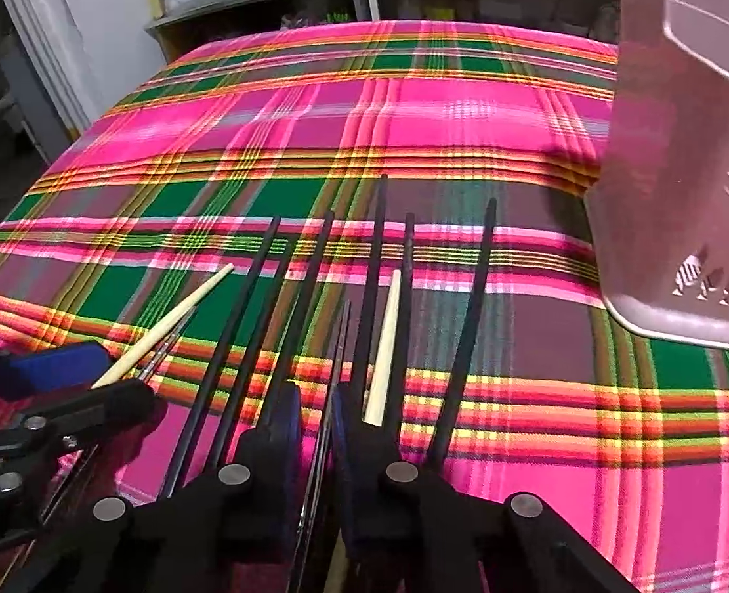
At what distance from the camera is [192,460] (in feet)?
0.43

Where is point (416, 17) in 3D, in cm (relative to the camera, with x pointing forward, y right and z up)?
(117.3, 21.8, 97.7)

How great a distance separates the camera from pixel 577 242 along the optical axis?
17.5cm

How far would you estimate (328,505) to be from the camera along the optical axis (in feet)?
0.38

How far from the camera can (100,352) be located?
0.481ft

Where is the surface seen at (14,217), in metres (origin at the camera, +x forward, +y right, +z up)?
(0.265, -0.321, 0.076)

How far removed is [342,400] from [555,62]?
0.39 meters

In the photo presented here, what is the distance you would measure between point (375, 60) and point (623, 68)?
25.6cm

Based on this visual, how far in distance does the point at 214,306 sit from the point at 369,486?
4.88 inches

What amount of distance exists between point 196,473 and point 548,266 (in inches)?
6.54

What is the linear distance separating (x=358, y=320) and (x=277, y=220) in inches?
3.06

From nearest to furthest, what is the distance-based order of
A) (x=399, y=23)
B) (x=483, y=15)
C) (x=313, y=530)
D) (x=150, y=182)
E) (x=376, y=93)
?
(x=313, y=530) → (x=150, y=182) → (x=376, y=93) → (x=399, y=23) → (x=483, y=15)

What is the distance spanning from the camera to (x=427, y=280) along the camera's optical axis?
171 millimetres

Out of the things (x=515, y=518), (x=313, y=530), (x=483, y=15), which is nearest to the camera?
(x=515, y=518)

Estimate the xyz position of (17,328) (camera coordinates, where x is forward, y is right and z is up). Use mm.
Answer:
(180, -212, -21)

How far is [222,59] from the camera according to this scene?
424 mm

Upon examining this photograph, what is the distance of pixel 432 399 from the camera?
0.14 m

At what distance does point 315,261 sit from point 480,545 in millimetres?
142

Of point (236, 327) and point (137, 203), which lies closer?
point (236, 327)

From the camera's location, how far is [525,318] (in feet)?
0.50

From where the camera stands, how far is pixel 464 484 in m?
0.12

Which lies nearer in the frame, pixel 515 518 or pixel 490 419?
pixel 515 518

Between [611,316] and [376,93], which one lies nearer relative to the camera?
[611,316]
